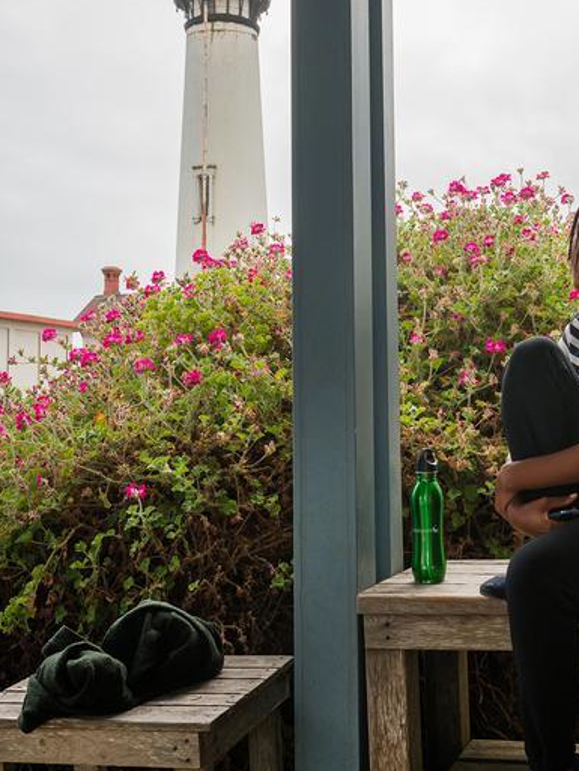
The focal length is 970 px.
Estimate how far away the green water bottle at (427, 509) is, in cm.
229.1
